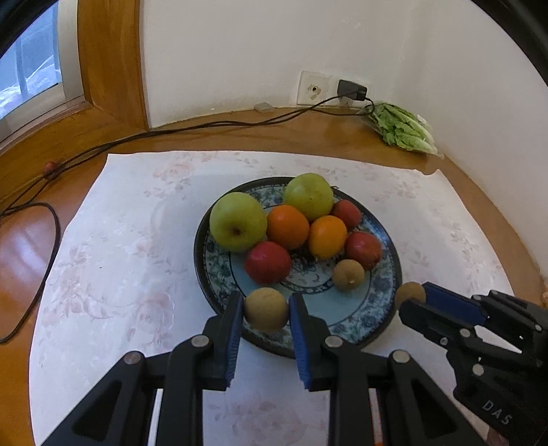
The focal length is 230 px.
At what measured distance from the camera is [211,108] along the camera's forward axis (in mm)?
387

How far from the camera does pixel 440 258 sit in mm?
219

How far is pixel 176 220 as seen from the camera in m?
0.197

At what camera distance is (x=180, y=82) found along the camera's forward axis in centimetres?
31.5

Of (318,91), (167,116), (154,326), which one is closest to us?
(154,326)

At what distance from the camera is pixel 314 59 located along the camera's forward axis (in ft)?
1.357

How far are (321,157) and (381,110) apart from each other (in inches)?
11.00

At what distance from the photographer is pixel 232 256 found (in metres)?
0.173

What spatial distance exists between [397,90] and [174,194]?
77.7 cm

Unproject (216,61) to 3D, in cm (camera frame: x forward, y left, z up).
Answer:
(32.2, 9.8, 29.2)

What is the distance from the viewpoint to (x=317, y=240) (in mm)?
172

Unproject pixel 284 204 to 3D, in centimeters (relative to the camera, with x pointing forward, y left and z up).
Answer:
(19.7, -0.9, 1.6)

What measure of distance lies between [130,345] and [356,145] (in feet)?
1.434

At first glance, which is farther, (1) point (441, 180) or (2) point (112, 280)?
(1) point (441, 180)

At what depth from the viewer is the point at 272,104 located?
17.82 inches

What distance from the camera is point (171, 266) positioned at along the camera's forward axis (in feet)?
0.538

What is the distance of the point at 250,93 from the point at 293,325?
442 mm

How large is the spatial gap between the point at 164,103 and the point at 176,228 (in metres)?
0.276

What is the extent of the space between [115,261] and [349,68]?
0.635 metres

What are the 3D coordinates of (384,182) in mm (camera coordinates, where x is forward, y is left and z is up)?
(303, -163, 62)

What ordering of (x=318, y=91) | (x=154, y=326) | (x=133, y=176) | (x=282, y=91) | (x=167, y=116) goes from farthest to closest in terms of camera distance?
(x=318, y=91)
(x=282, y=91)
(x=167, y=116)
(x=133, y=176)
(x=154, y=326)

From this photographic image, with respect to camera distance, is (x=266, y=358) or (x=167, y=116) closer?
(x=266, y=358)

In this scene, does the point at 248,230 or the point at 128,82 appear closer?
the point at 248,230
